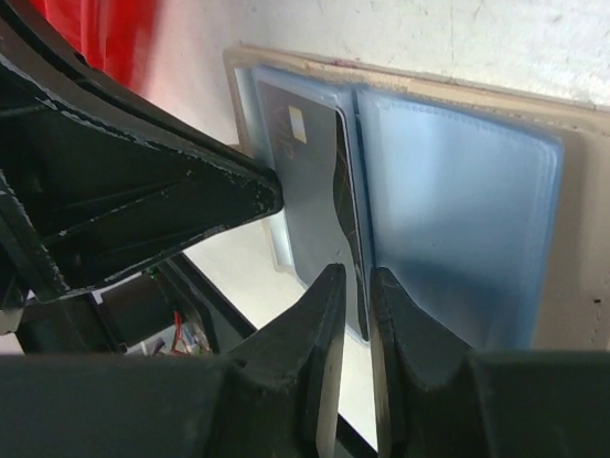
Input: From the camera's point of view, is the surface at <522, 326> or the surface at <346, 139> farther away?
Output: Farther: the surface at <346, 139>
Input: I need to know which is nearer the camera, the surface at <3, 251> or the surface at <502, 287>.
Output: Pretty sure it's the surface at <502, 287>.
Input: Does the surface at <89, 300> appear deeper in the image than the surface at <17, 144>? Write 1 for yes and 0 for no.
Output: 1
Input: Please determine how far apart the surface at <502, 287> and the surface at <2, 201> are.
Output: roughly 138 millimeters
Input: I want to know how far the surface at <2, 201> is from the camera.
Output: Somewhere near 146 millimeters.
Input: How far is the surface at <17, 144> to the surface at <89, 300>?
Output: approx 370 millimeters
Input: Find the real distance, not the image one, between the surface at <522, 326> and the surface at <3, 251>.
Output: It comes to 154 millimeters.
